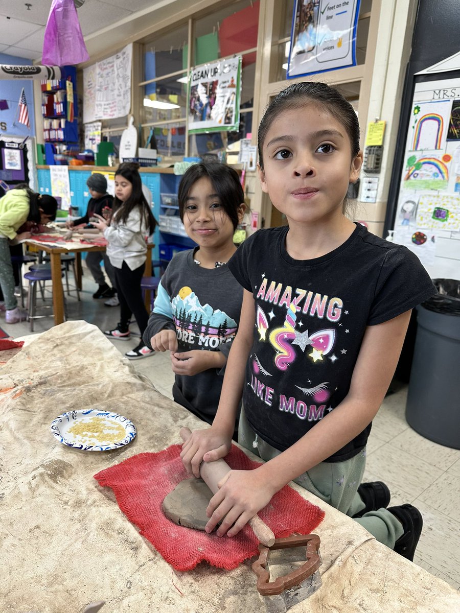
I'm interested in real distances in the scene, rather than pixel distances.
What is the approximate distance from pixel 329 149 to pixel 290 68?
9.47 ft

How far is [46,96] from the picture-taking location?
6754mm

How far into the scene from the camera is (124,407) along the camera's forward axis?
41.8 inches

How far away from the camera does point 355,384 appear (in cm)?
71

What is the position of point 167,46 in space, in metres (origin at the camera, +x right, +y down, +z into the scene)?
(-0.74, -3.08, 4.78)

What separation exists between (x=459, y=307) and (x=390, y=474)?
0.94m

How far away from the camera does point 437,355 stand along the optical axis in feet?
7.11

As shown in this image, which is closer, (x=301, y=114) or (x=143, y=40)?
(x=301, y=114)

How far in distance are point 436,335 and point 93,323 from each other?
3.07m

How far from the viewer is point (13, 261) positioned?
3990mm

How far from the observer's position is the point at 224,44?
3955 mm

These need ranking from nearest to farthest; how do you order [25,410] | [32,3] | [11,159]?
[25,410] → [32,3] → [11,159]

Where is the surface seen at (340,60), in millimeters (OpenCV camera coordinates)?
(751, -1677, 2746)

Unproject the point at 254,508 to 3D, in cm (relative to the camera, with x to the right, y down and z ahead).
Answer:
(4, 32, 64)

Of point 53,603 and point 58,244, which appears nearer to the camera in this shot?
point 53,603

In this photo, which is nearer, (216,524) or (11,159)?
(216,524)

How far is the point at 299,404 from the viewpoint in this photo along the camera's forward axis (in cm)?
78

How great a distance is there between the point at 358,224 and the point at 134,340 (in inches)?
124

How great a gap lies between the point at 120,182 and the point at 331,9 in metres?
1.92

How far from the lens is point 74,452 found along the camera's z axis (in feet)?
2.84

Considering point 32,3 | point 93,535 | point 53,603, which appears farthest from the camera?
point 32,3

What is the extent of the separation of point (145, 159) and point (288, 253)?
15.0 feet

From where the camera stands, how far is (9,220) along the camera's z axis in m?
3.63
